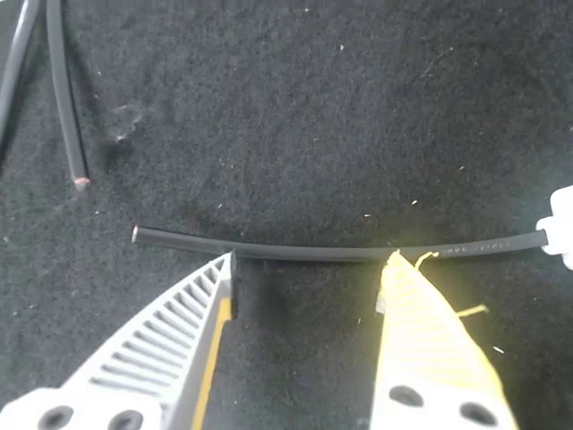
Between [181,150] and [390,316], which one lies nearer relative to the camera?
[390,316]

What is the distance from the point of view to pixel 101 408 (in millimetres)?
69

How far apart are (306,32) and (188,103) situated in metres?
0.047

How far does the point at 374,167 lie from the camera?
13.8cm

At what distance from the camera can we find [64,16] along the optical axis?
142mm

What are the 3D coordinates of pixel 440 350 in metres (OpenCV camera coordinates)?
(0.033, 0.029, 0.083)

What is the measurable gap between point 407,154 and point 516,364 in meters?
0.078

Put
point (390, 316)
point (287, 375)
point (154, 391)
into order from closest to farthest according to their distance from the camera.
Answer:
point (154, 391) → point (390, 316) → point (287, 375)

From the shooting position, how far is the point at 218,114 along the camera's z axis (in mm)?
140

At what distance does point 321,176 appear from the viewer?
0.138m

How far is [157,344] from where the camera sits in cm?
8.9

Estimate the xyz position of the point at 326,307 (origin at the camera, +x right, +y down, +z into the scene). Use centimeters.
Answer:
(1.7, 3.3, 13.6)

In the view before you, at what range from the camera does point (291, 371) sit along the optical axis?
0.136m

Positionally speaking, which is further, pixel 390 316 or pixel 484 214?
pixel 484 214

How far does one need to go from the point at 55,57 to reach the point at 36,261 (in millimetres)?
69

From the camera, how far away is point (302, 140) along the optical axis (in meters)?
0.139

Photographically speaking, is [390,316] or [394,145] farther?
[394,145]

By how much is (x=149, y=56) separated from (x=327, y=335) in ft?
0.369

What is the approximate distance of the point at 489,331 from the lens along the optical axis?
135 mm

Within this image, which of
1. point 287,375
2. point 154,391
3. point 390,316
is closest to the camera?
point 154,391

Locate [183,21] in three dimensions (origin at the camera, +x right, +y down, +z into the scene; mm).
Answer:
(-32, -65, 142)

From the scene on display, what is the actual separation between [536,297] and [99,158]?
15.4cm
